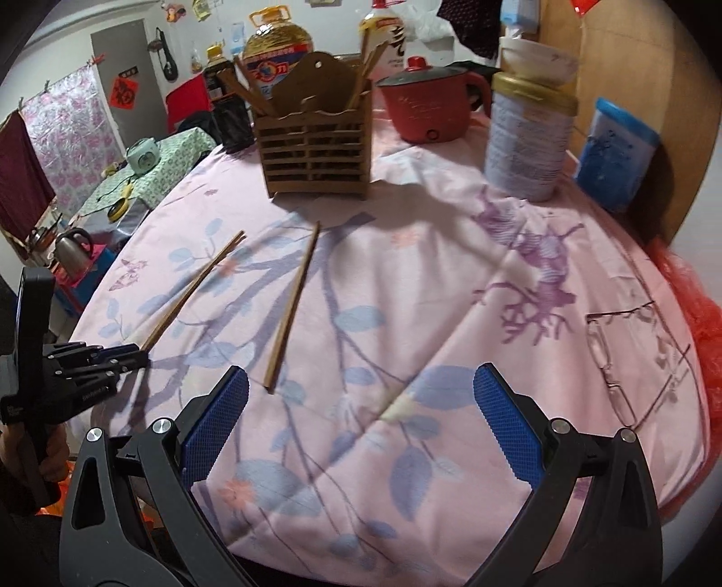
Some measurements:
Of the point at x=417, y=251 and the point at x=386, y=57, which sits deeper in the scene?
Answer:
The point at x=386, y=57.
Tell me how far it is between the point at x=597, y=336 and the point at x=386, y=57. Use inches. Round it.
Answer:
24 inches.
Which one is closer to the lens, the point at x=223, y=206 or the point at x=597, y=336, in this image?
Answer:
The point at x=597, y=336.
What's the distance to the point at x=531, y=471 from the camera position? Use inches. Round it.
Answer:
2 inches.
